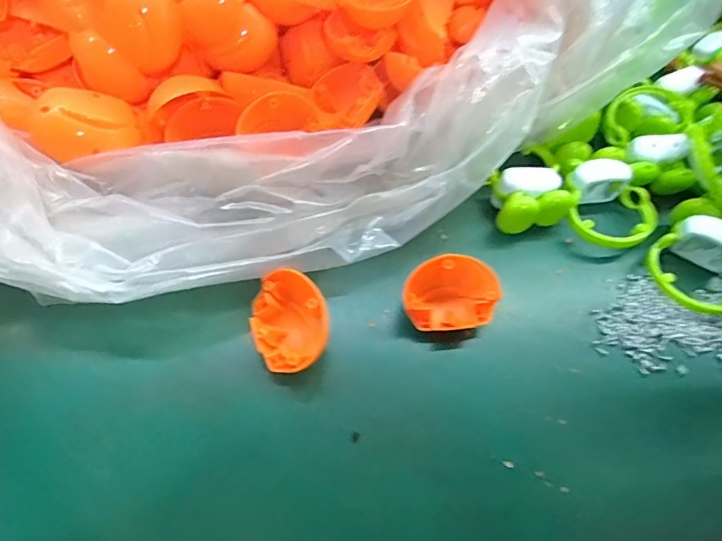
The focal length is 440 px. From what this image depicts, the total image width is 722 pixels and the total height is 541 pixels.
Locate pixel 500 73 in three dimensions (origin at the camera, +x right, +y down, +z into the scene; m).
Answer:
(0.129, -0.182, 0.403)

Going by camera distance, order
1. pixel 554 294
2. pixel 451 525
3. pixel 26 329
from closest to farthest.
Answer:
pixel 451 525
pixel 26 329
pixel 554 294

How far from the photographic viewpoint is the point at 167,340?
0.401 meters

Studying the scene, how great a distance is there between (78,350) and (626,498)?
490mm

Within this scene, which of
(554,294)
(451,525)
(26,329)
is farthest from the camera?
(554,294)

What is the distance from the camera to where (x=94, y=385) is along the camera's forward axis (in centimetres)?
38.1

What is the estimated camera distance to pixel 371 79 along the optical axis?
0.476m

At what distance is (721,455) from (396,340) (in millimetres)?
298

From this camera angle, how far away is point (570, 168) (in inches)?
19.34

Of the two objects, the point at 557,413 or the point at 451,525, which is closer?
the point at 451,525

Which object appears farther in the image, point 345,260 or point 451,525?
point 345,260

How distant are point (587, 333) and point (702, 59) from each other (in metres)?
0.351

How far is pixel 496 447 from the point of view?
1.239 ft

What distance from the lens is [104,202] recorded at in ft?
1.283

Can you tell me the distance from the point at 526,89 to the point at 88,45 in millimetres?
413

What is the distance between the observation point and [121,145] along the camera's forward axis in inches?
16.57

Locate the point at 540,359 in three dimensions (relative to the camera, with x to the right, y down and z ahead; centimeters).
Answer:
(17.2, 8.6, 41.8)

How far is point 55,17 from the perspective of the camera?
405mm

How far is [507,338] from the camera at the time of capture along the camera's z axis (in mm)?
428

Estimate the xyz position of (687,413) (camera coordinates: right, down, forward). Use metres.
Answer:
(0.297, 0.130, 0.397)

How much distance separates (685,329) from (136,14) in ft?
1.972

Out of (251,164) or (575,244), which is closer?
(251,164)

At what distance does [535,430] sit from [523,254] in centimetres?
18.4
